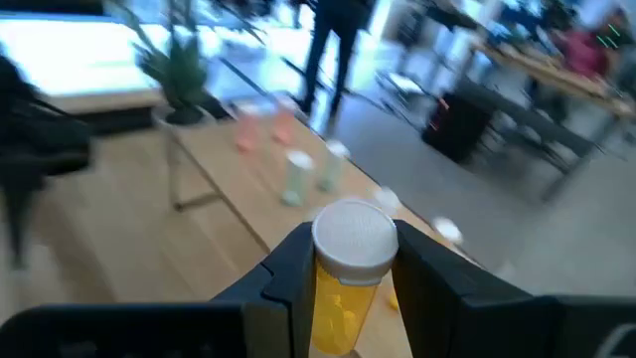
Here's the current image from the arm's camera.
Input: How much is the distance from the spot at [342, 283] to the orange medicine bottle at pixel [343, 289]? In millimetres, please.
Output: 4
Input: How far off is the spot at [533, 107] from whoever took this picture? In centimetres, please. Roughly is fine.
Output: 272
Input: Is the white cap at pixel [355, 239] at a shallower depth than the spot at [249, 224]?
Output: yes
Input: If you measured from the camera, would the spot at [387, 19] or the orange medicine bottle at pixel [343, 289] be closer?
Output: orange medicine bottle at pixel [343, 289]
